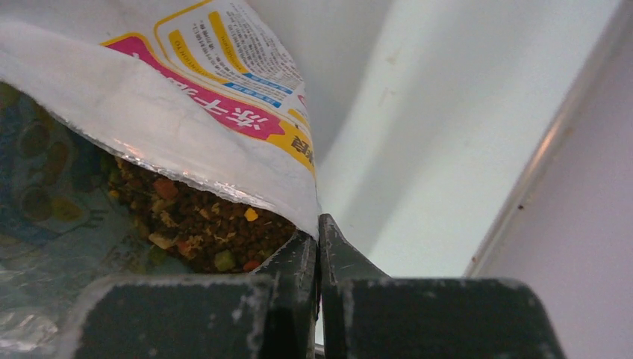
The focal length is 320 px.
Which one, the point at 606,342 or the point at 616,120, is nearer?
the point at 606,342

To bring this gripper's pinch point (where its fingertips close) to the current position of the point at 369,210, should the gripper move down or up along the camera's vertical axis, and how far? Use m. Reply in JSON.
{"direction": "down", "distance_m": 0.026}

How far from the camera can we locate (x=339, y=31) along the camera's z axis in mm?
390

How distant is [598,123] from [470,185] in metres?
0.210

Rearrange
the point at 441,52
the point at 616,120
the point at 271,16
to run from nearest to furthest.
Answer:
the point at 271,16
the point at 441,52
the point at 616,120

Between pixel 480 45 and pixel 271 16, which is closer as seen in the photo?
pixel 271 16

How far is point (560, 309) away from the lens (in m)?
0.439

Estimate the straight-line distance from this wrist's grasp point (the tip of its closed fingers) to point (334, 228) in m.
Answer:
0.029

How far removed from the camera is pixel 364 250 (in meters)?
0.484

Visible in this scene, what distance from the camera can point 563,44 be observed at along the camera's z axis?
434 mm

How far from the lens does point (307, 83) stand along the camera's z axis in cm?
40.3

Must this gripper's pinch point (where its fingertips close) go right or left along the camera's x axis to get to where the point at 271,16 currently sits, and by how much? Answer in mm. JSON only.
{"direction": "left", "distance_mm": 55}

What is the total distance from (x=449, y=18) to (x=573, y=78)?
0.210m

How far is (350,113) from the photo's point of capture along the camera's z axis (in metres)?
0.421

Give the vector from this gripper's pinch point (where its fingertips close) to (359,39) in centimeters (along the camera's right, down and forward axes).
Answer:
(5.0, -19.1, 24.6)

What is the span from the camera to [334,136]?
0.427 meters

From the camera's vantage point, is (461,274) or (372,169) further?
(461,274)

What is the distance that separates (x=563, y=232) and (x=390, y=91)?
0.332 meters

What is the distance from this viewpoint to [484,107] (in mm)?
444

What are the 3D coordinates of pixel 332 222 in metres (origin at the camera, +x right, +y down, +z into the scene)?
(0.005, 0.017, 0.130)

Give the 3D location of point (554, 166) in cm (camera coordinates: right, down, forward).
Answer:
(37.4, -2.2, 50.6)

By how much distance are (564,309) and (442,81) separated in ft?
1.152

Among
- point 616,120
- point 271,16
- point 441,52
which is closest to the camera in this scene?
point 271,16

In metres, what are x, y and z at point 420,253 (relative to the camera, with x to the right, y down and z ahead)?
(0.158, 0.114, 0.499)

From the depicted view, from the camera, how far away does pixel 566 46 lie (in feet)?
1.430

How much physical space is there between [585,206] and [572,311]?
0.145 m

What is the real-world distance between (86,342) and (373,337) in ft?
0.090
